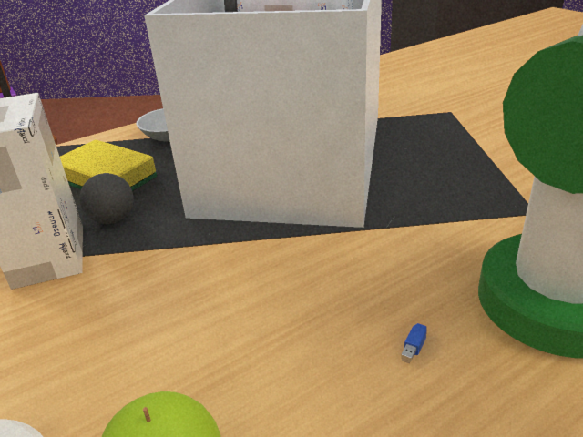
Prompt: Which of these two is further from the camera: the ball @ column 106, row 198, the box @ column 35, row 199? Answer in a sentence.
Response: That would be the ball.

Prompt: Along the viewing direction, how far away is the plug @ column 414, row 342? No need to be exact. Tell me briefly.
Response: Looks like 416 mm.

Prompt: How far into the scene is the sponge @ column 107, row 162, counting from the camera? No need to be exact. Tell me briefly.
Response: 669 mm, roughly.

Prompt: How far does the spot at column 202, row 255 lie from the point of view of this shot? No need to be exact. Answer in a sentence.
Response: The depth is 547 mm.

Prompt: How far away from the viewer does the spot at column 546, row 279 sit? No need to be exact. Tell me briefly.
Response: 411 mm.

